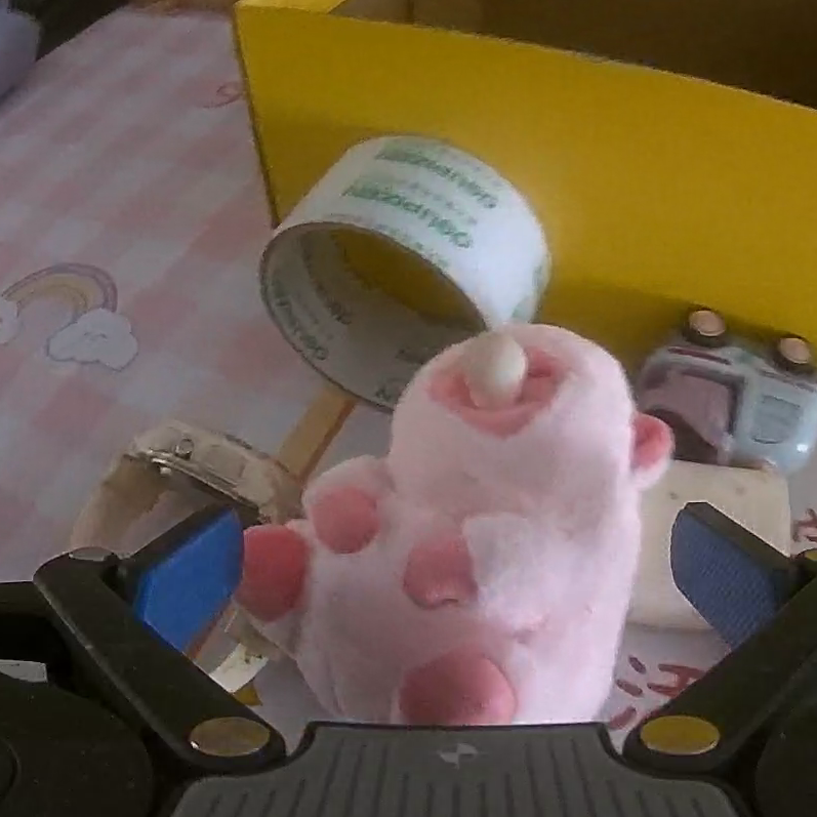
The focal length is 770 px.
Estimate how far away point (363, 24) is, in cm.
20.4
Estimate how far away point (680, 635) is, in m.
0.200
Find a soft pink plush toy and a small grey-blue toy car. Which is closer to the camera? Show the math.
Soft pink plush toy: at (470, 522), depth ~ 14.6 cm
Small grey-blue toy car: at (736, 394), depth ~ 21.1 cm
Compare the depths: 14.6 < 21.1
Closer to the camera: soft pink plush toy
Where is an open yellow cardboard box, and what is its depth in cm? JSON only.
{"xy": [613, 163], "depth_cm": 20.4}
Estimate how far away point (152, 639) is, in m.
0.070
